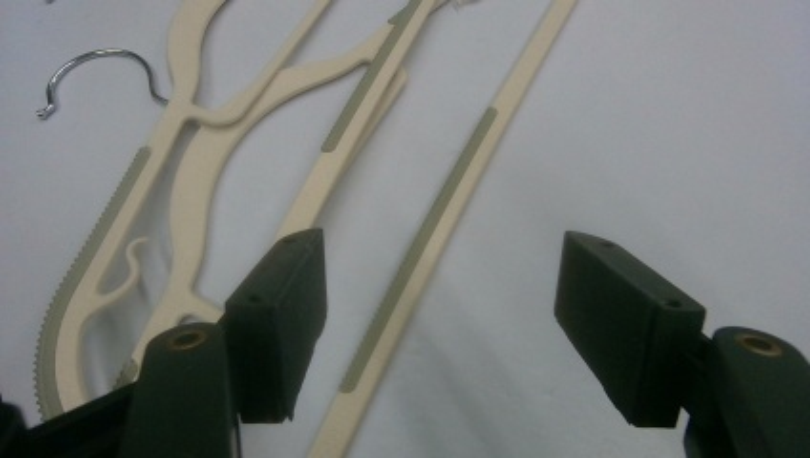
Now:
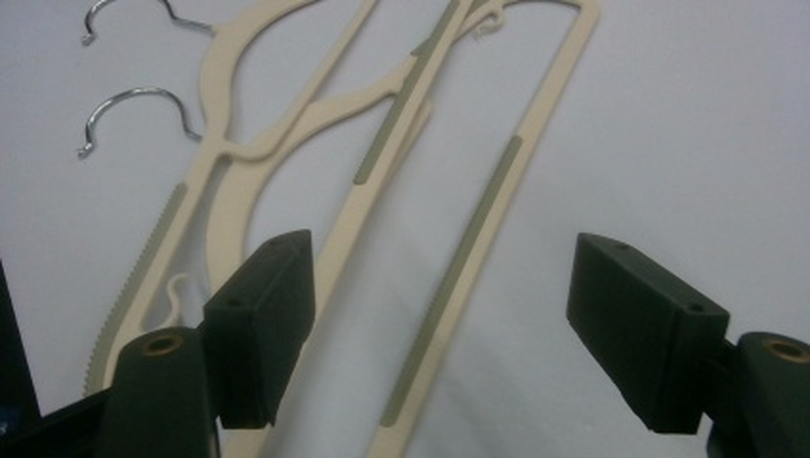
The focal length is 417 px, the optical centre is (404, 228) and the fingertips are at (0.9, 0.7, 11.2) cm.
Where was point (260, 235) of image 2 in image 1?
[226, 201]
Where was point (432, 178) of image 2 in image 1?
[403, 147]
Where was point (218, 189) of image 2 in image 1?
[184, 154]
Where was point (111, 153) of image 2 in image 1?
[73, 115]
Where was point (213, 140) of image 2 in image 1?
[179, 104]
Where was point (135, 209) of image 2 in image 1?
[97, 173]
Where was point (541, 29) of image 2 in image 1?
[523, 1]
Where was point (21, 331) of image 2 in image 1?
out of view
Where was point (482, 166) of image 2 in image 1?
[455, 137]
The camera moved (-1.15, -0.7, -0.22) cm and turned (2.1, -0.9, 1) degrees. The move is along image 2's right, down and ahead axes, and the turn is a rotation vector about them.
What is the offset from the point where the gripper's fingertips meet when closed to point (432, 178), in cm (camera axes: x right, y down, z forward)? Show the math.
Match in image 1: (403, 147)
Lens distortion: small
Corrected for the turn = (403, 147) rotated by (-2.1, 0.9, -1) degrees = (408, 163)
Shift in x = 408 − 432 = -24 px
Pixels from centre = 408 − 404 = 4 px
Depth = (focal length × move right − pixels from centre × move ahead) ÷ shift = (417 × (-1.15) − 4 × (-0.22)) ÷ (-24) = (-479.55 − (-0.88)) ÷ (-24) = -478.67 ÷ (-24) = 19.9 cm
Right of the camera = (x − centre x) × depth ÷ focal length = (432 − 404) × 19.9 ÷ 417 = 1.3 cm
Down from the camera = (y − centre y) × depth ÷ focal length = (178 − 228) × 19.9 ÷ 417 = -2.4 cm
From the fingertips = (right, down, depth) − fingertips = (1.3, -2.4, 19.9) − (0.9, 0.7, 11.2) = (0.4, -3.1, 8.7) cm
Between the fingers? no
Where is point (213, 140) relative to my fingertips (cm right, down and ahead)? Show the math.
Match in image 1: (179, 104)
Lens distortion: small
Corrected for the turn = (179, 104) rotated by (-2.1, 0.9, -1) degrees = (188, 125)
Shift in x = 188 − 213 = -25 px
Pixels from centre = 188 − 404 = -216 px
Depth = (focal length × move right − pixels from centre × move ahead) ÷ shift = (417 × (-1.15) − (-216) × (-0.22)) ÷ (-25) = (-479.55 − 47.52) ÷ (-25) = -527.07 ÷ (-25) = 21.1 cm
Right of the camera = (x − centre x) × depth ÷ focal length = (213 − 404) × 21.1 ÷ 417 = -9.7 cm
Down from the camera = (y − centre y) × depth ÷ focal length = (140 − 228) × 21.1 ÷ 417 = -4.5 cm
From the fingertips = (right, down, depth) − fingertips = (-9.7, -4.5, 21.1) − (0.9, 0.7, 11.2) = (-10.6, -5.2, 9.9) cm
Between the fingers? no
